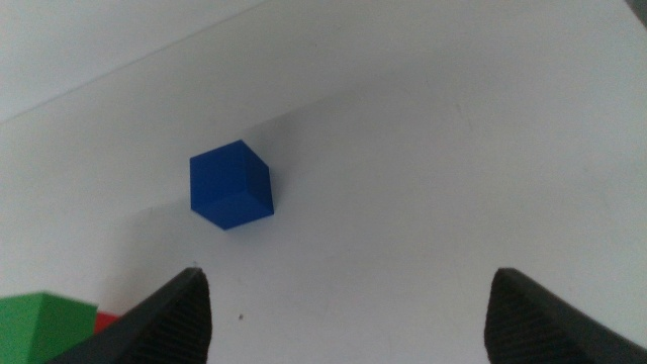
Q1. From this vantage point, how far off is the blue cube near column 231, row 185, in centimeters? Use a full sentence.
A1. The camera is separated from the blue cube near column 231, row 185 by 36.9cm.

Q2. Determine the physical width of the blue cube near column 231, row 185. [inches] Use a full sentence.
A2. To grasp the blue cube near column 231, row 185, the gripper must open about 2.9in.

